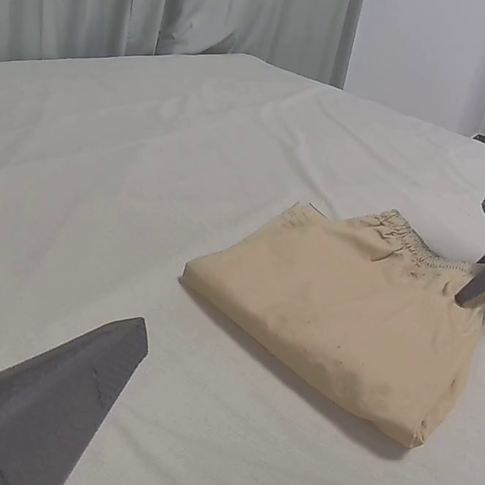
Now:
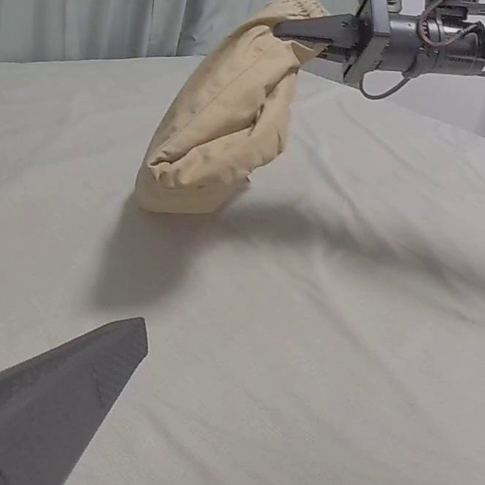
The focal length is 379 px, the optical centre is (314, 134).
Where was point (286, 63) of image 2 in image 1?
moved
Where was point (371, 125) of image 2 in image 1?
[351, 124]
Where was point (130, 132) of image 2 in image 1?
[105, 132]
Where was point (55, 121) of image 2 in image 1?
[28, 121]
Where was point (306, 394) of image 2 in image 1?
[281, 401]
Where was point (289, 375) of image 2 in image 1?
[263, 382]
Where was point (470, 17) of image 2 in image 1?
moved
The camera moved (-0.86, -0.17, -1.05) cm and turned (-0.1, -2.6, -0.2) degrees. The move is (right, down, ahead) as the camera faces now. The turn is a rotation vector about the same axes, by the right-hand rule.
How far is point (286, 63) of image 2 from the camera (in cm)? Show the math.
Match in image 1: it moved, so can't triangulate
Estimated depth ≈ 31.8 cm
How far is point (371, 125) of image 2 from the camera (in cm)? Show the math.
Match in image 1: (351, 124)
Lens distortion: small
With the camera's turn undone = (351, 124) rotated by (0.1, 2.6, 0.2) degrees = (368, 123)
Parallax in x = 368 - 371 = -3 px, too small to triangulate
Estimated depth ≈ 99.5 cm
